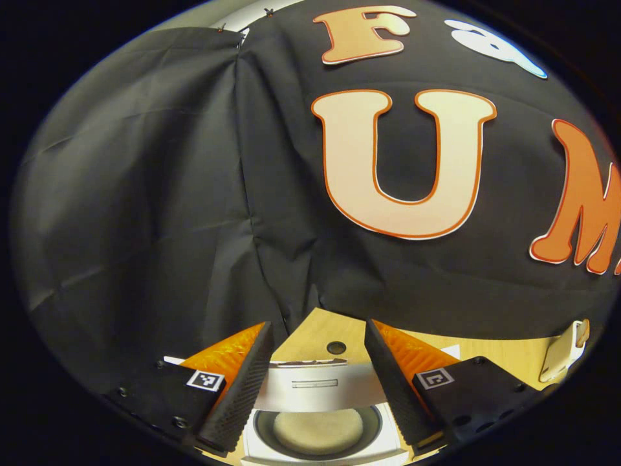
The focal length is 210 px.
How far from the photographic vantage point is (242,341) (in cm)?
10.7

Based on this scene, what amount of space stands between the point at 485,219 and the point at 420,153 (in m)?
0.134

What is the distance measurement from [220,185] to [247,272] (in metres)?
0.264

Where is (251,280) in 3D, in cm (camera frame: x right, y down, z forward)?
(-16.2, 14.7, 53.5)

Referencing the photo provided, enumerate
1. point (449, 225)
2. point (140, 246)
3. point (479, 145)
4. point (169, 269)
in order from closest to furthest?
point (479, 145), point (449, 225), point (140, 246), point (169, 269)

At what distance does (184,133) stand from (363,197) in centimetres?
43.8

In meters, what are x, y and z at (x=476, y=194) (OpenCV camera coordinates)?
(0.207, -0.056, 0.194)

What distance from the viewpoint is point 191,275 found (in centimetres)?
45.3

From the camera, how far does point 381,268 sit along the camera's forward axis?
33.5cm

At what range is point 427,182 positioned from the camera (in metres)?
0.236

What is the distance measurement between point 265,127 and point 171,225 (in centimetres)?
33.9

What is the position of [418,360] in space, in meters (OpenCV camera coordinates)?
(0.056, 0.076, 0.078)

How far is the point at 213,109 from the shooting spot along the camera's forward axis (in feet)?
1.307

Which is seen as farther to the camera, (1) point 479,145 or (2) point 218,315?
(2) point 218,315

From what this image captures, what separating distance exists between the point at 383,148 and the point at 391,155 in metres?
0.016

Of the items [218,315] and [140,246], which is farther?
[218,315]

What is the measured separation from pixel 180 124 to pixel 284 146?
26.8 cm

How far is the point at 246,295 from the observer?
20.68 inches

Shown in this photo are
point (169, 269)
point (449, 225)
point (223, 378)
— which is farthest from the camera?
point (169, 269)

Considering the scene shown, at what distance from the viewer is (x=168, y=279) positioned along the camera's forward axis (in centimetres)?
40.8

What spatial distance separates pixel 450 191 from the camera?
0.216 metres

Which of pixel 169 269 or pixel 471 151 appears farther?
pixel 169 269

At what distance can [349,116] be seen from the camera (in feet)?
0.879
